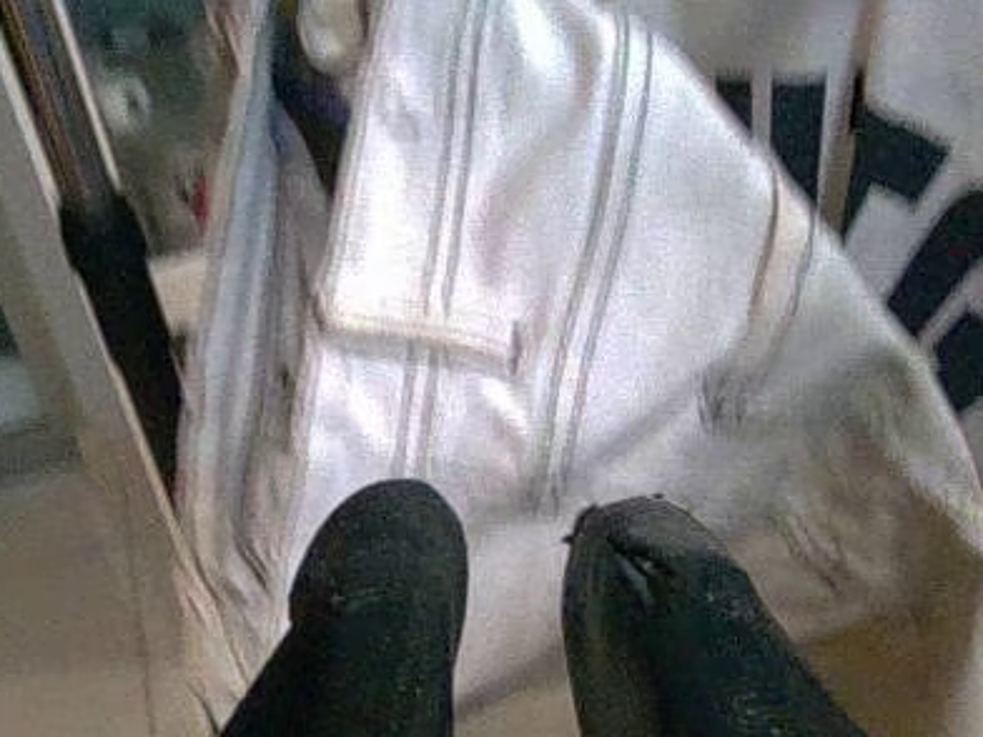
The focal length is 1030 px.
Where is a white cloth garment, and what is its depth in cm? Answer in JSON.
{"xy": [562, 299], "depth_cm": 25.9}
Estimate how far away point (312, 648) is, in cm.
7.1
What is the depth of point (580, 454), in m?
0.264
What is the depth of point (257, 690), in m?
0.073
